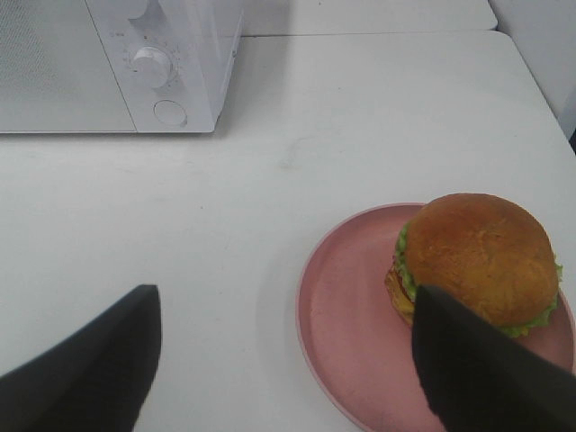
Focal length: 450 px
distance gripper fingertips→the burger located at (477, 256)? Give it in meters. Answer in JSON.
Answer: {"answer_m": 0.210}
